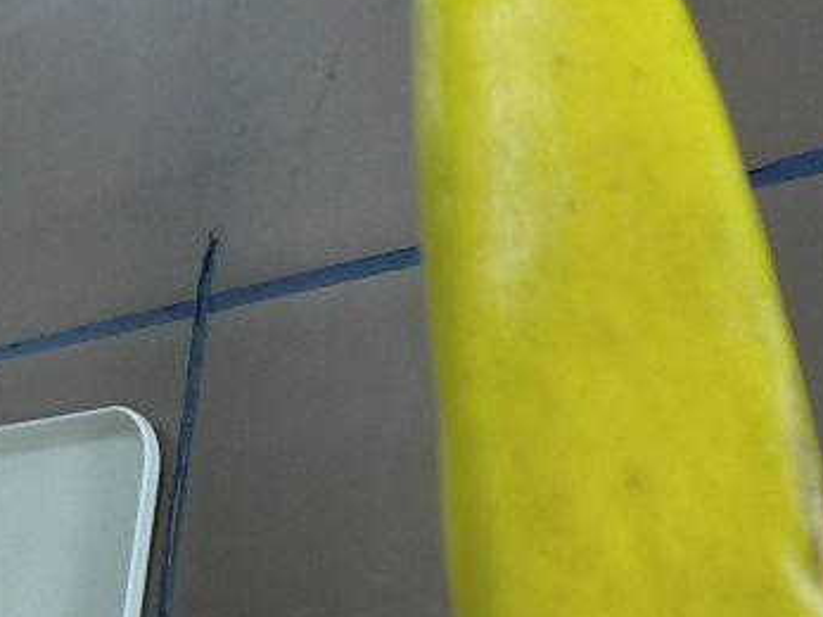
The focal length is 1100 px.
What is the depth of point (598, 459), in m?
0.12
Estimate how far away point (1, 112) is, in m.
0.73
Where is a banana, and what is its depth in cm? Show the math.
Pixel: (651, 603)
Opposite edges: (445, 500), (817, 453)
Apparent size = √((817 − 445)² + (500 − 453)²) = 375 px
True size ≈ 4.4 cm
Depth = focal length × true size ÷ apparent size = 1100 × 4.4 ÷ 375 = 12.9 cm
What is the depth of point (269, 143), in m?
0.57
